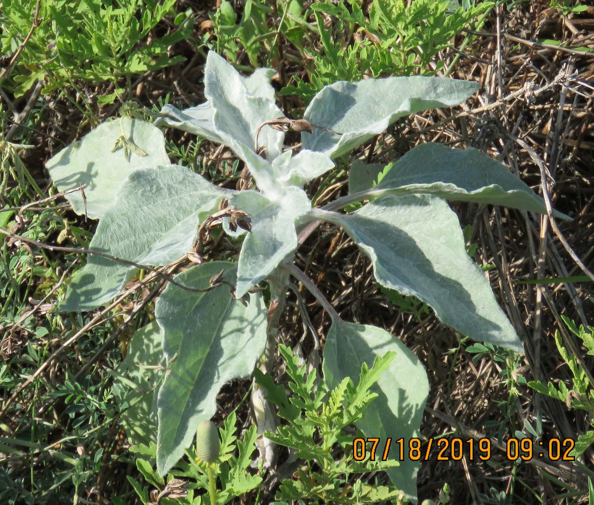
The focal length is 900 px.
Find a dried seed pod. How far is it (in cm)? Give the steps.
Location: (207, 441)
Edges: (206, 421), (208, 462)
Apparent size = sqrt((208 - 206)**2 + (462 - 421)**2) = 41 px
Real size ~ 2.1 cm
Depth = focal length * real size / apparent size = 900 * 2.1 / 41 = 46.1 cm
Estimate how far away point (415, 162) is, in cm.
60.0
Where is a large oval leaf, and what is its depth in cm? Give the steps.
Location: (201, 352)
Edges: (162, 474), (228, 263)
Apparent size = sqrt((228 - 162)**2 + (474 - 263)**2) = 221 px
Real size ~ 13.0 cm
Depth = focal length * real size / apparent size = 900 * 13.0 / 221 = 52.9 cm
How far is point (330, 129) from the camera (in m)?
0.59
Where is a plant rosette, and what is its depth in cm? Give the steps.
Location: (282, 211)
Edges: (75, 211), (560, 215)
Apparent size = sqrt((560 - 75)**2 + (215 - 211)**2) = 485 px
Real size ~ 29.6 cm
Depth = focal length * real size / apparent size = 900 * 29.6 / 485 = 54.9 cm
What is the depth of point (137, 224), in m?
0.53
